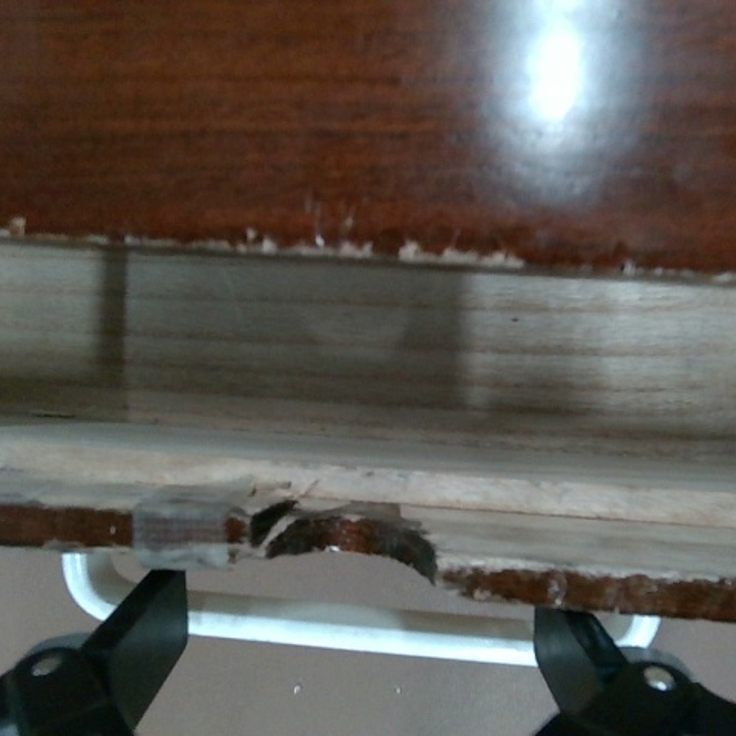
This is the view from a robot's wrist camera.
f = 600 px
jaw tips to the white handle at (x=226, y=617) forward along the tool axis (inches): 1.4
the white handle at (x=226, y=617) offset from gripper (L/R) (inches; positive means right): -1.9
